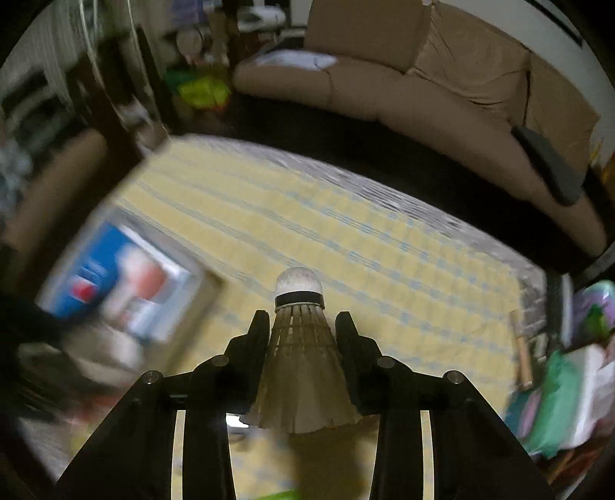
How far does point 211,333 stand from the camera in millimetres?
230

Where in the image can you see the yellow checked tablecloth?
(346, 231)

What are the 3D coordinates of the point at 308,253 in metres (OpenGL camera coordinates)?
(0.007, 0.003, -0.283)

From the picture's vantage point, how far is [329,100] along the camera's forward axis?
65.2cm

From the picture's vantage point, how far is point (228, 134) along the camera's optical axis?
110.8cm

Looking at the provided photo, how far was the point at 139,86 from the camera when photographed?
84.7 cm

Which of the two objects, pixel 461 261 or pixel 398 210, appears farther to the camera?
pixel 398 210

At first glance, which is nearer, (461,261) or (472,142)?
(461,261)

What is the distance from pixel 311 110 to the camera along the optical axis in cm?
70.8

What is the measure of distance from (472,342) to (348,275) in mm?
183

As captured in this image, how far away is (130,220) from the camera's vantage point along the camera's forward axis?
0.728ft

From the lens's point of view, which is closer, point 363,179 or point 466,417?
point 466,417

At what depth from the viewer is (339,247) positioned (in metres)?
0.287

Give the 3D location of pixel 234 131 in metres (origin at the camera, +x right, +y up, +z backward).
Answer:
(-0.347, 0.635, -1.059)

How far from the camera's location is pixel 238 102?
0.824 metres

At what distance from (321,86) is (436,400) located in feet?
2.760

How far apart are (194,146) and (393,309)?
1.480ft

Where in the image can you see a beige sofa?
[423,76]

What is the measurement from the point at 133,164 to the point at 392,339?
3.318 feet
